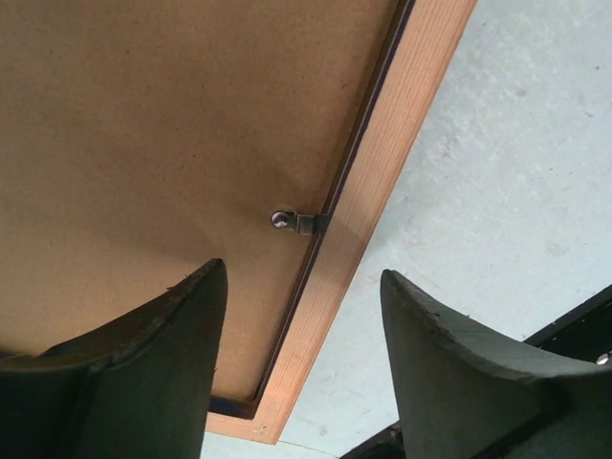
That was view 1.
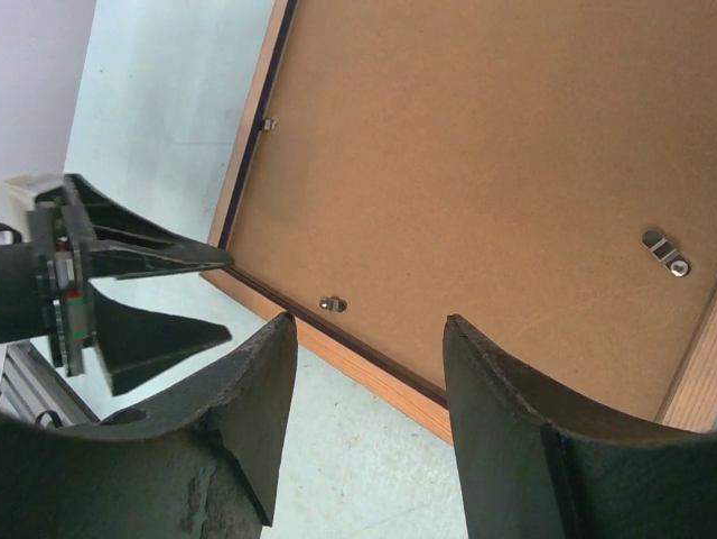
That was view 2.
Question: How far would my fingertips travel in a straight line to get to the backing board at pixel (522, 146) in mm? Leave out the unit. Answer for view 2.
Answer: 150

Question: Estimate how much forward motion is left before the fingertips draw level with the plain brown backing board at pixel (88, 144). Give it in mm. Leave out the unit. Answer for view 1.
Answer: 26

